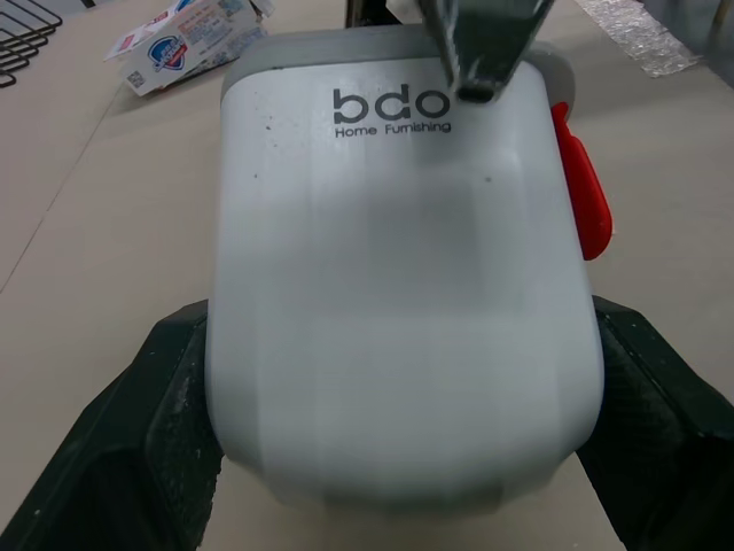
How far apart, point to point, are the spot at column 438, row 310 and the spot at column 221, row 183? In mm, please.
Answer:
42 mm
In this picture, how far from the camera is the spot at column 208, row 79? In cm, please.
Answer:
35.5 cm
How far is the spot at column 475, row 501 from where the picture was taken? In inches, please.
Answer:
2.4 in
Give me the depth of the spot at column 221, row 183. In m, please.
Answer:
0.076 m
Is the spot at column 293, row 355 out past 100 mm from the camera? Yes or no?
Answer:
no
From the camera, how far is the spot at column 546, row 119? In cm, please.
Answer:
7.7 cm
